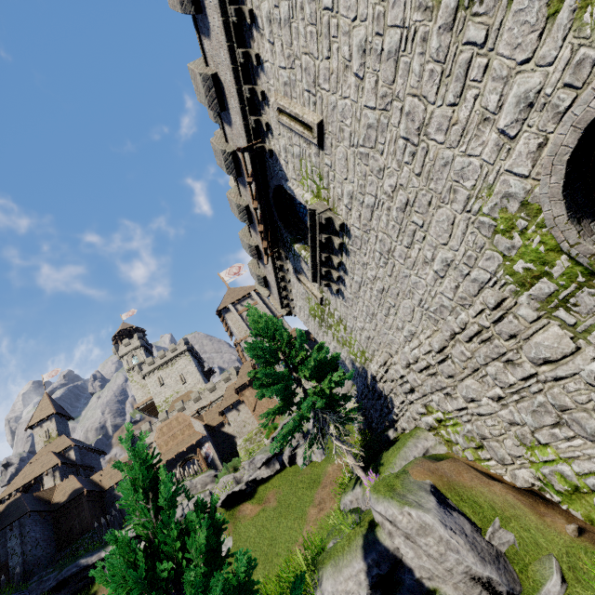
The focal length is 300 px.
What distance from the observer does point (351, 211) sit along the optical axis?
30.8 feet

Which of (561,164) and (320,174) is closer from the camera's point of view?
(561,164)

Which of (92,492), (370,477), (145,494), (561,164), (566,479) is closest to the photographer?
(561,164)

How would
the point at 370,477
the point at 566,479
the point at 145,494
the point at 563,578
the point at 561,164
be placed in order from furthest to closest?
the point at 370,477, the point at 566,479, the point at 563,578, the point at 145,494, the point at 561,164

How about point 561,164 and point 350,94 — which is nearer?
point 561,164

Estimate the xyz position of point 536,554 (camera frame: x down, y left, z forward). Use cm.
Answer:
(520, -484, 602)

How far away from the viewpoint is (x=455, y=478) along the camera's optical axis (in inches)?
296

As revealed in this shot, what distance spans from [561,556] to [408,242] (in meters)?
7.20

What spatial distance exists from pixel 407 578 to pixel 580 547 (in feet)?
11.1

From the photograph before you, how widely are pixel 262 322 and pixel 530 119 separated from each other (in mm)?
12416

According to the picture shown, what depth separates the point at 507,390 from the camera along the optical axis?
707 centimetres

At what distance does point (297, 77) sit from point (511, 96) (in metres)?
5.85

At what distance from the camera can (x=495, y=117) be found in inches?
190

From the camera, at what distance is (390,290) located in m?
9.80

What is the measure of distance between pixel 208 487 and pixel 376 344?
22.4 metres

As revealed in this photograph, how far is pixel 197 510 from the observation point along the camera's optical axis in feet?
15.8

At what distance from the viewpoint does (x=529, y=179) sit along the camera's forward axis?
4.87 m

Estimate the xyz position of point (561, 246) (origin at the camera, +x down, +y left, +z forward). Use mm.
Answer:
(-831, -4322, 4879)

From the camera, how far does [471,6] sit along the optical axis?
4352mm

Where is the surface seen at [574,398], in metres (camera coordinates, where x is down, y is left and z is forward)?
(1.91, -5.25, 5.64)

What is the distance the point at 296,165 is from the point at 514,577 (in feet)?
39.9

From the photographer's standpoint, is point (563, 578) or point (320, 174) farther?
point (320, 174)

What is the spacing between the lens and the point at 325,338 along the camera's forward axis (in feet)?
60.1
